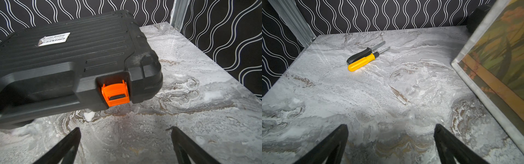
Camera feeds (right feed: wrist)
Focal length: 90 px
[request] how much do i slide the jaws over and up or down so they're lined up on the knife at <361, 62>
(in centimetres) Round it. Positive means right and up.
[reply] (-8, 1)
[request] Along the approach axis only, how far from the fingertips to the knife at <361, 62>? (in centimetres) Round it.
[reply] 17
